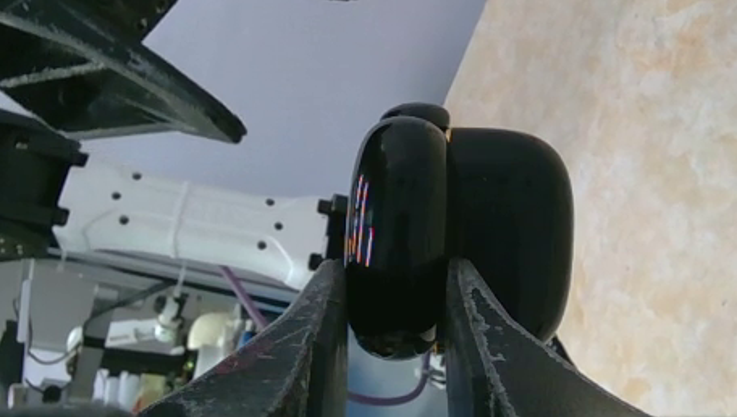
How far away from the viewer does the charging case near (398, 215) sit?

0.141 metres

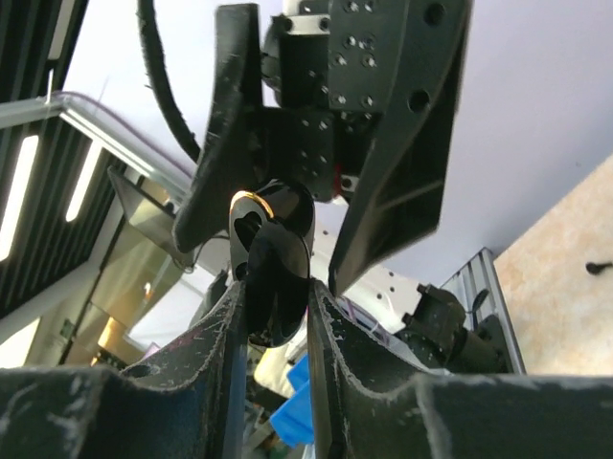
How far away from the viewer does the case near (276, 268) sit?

0.132 metres

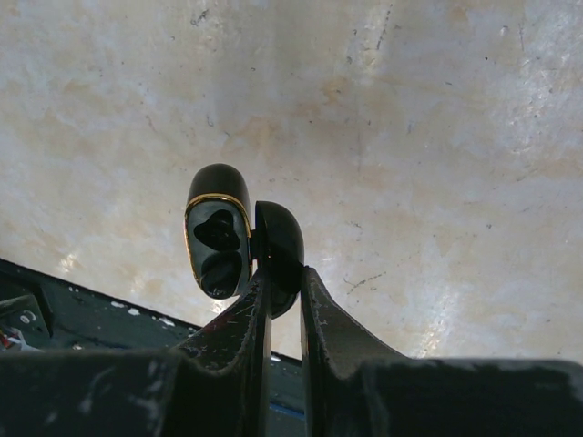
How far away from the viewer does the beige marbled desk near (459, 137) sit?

0.181 metres

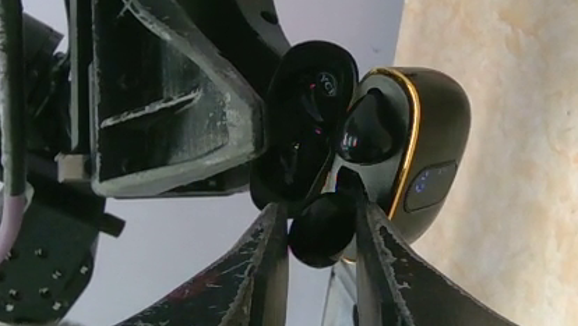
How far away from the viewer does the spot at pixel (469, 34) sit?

0.481 metres

